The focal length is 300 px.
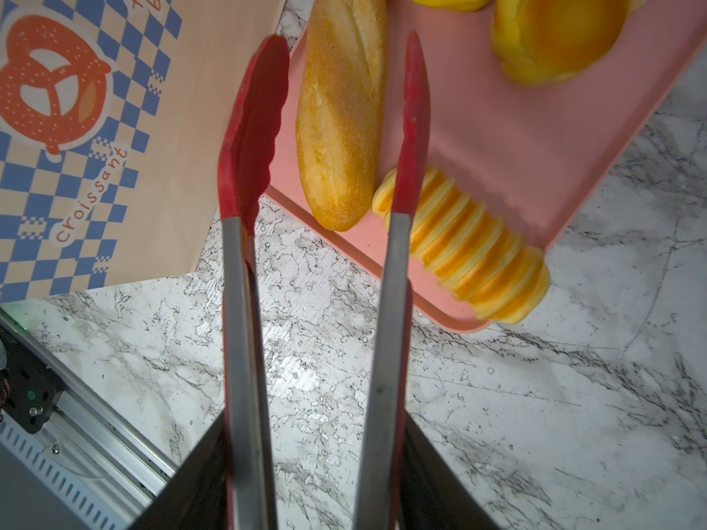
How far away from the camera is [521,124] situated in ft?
0.86

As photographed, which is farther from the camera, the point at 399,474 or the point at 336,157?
the point at 336,157

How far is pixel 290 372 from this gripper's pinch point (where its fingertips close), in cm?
21.2

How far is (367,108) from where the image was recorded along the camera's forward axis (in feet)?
0.73

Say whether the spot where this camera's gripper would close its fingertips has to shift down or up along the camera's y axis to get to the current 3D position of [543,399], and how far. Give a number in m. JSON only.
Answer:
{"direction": "down", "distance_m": 0.062}

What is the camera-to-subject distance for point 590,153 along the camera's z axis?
264 millimetres

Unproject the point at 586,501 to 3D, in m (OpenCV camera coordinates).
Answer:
(0.196, 0.189, 0.291)

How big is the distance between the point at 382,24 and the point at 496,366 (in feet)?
0.93

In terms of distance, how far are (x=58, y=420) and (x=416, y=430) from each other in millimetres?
448

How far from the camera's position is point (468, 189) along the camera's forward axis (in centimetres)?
26.9

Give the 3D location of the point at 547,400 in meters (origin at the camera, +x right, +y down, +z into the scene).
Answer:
(0.165, 0.110, 0.286)

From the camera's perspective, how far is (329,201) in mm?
239

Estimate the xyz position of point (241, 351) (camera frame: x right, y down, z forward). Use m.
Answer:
(-0.031, 0.022, 0.079)

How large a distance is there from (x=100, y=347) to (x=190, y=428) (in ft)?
0.44

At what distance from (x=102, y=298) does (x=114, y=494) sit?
0.693ft

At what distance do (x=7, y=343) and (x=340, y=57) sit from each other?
18.27 inches

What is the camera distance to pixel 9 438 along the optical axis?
314 mm

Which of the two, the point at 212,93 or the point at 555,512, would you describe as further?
the point at 555,512

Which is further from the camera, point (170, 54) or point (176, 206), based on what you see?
point (176, 206)

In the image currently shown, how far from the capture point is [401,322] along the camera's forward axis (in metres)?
0.09

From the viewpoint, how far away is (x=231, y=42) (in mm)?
218

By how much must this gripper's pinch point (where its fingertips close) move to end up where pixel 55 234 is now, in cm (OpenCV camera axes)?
(-15.1, -6.3, 4.8)

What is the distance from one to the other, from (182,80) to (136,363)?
0.28 m

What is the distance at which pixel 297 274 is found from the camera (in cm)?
28.6

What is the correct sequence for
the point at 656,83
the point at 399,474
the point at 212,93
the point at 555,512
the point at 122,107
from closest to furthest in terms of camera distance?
1. the point at 399,474
2. the point at 122,107
3. the point at 212,93
4. the point at 656,83
5. the point at 555,512

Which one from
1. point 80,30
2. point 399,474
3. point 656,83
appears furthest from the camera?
point 656,83

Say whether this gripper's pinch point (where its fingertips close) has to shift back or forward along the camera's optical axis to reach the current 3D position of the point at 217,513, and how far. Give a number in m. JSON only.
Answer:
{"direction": "back", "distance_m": 0.020}
